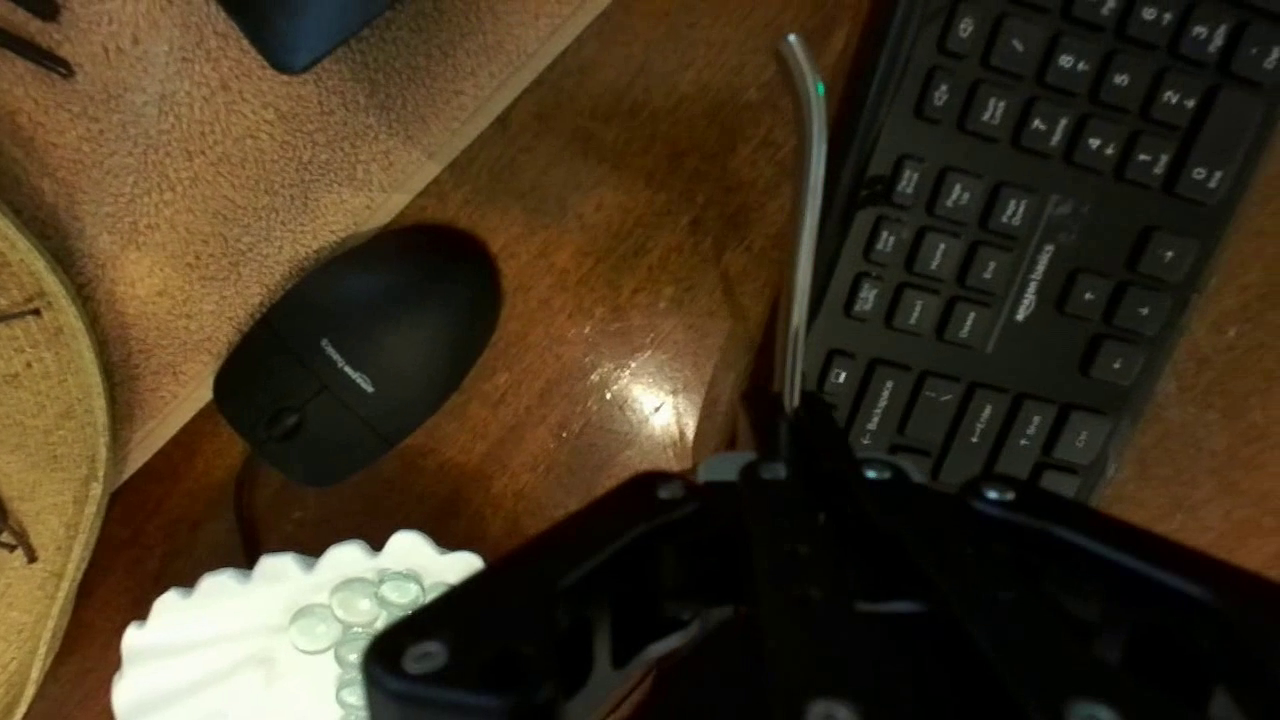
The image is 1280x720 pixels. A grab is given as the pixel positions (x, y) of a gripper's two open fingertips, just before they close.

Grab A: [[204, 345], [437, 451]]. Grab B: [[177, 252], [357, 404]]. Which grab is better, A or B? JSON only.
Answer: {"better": "A", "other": "finger_hits_object"}

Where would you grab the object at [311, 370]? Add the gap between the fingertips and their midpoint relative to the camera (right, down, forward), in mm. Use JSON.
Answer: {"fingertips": [[275, 257], [454, 433]], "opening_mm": 83, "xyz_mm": [-96, -5, 253]}

